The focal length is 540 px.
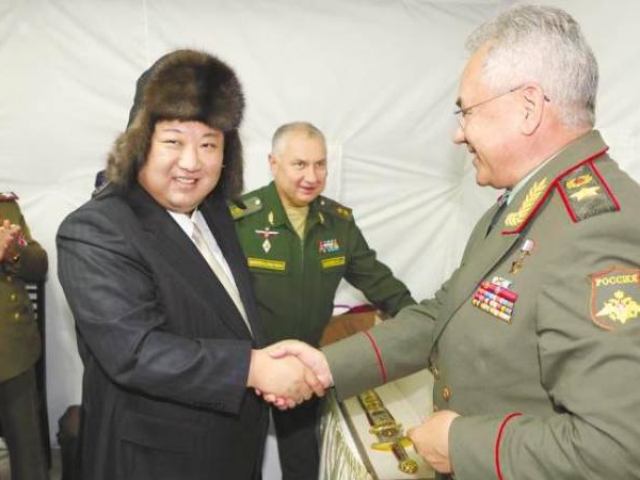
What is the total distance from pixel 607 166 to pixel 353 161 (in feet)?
8.01

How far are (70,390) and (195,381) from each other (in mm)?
2530

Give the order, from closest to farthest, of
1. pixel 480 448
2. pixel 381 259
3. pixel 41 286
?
pixel 480 448, pixel 41 286, pixel 381 259

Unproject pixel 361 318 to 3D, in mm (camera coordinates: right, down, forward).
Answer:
(239, 463, 3206)

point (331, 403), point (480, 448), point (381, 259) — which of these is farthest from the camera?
point (381, 259)

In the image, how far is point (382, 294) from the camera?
3137 millimetres

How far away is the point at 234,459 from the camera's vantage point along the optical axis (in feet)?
5.71

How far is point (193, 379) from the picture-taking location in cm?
150

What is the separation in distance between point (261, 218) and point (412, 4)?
1.69 m

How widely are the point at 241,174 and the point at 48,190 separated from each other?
188 cm

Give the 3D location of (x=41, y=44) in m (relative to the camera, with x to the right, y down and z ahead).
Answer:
(-1.67, -1.17, 3.12)

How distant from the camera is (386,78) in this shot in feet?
11.6

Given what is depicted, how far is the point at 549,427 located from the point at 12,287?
106 inches

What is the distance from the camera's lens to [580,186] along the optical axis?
121 cm

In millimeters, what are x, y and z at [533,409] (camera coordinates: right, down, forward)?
(476, 378, 1234)

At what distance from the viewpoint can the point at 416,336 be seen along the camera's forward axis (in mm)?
1892

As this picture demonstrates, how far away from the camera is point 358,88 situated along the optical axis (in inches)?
139

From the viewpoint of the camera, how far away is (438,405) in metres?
1.55

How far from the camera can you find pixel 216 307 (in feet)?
5.29

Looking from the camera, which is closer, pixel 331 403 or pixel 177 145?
pixel 177 145

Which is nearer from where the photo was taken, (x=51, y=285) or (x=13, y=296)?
(x=13, y=296)

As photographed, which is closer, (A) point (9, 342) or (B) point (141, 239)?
(B) point (141, 239)

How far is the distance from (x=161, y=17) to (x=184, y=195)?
6.63 feet
